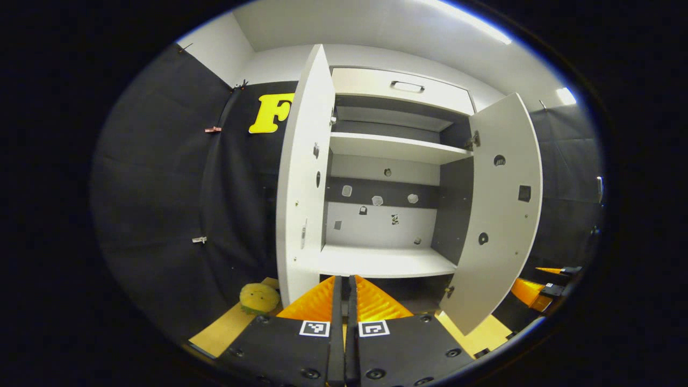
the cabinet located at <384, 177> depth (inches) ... 29.0
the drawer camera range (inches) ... 16.0
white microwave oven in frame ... No.
